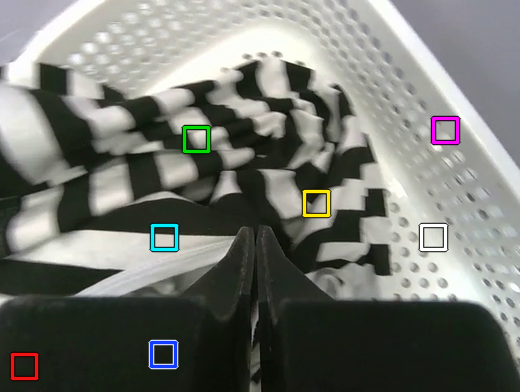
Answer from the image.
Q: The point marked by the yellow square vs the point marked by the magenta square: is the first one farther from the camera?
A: yes
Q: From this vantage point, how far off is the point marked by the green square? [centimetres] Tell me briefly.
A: 21.9 cm, roughly.
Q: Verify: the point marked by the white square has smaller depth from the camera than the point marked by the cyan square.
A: no
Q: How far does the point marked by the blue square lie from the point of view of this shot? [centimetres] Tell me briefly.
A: It's about 3.1 cm away.
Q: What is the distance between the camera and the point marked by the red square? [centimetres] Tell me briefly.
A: The depth is 3.1 cm.
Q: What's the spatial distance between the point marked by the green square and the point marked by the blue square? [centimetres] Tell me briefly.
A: About 19.6 cm, straight-line.
